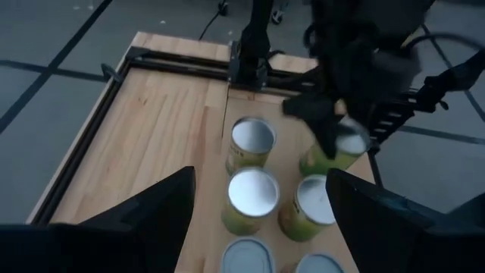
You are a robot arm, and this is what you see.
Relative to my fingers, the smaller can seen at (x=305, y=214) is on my right.
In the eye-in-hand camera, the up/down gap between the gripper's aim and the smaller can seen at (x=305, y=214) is 14.2 cm down.
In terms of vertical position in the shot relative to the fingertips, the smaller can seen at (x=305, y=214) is further down.
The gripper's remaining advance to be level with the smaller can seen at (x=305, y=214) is 16.3 cm.
